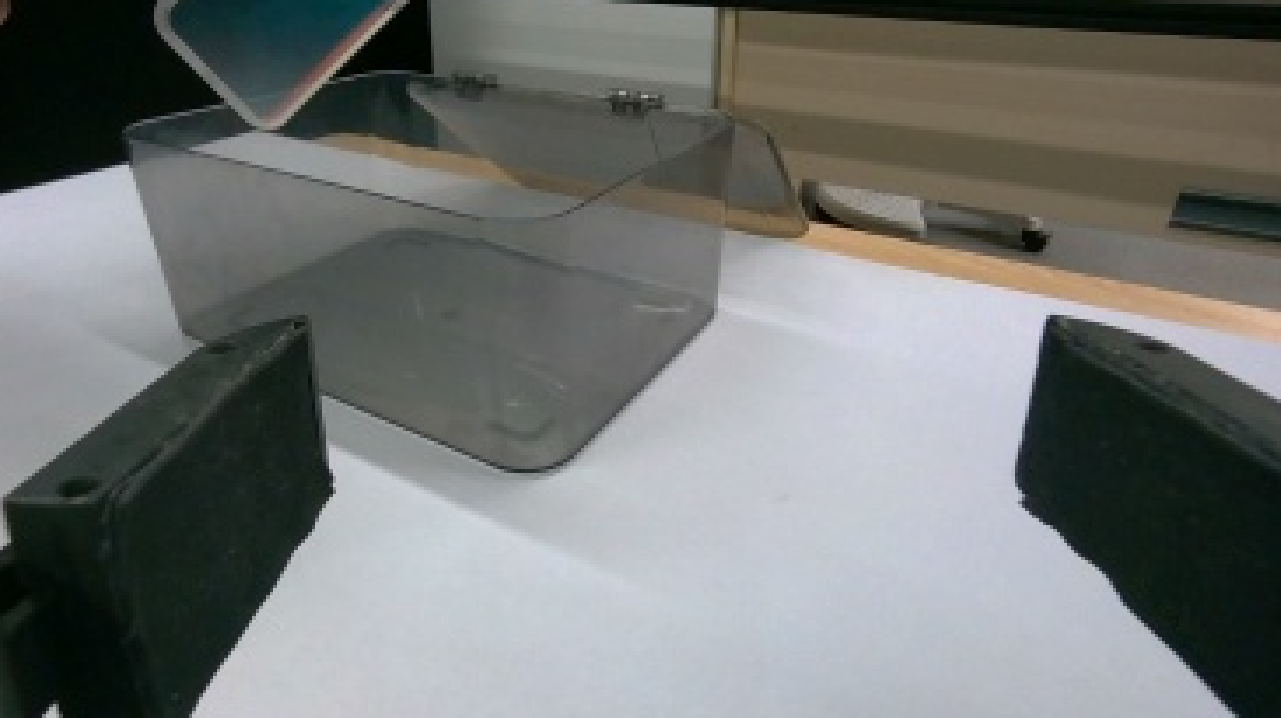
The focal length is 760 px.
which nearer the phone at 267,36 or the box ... The box
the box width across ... 25 centimetres
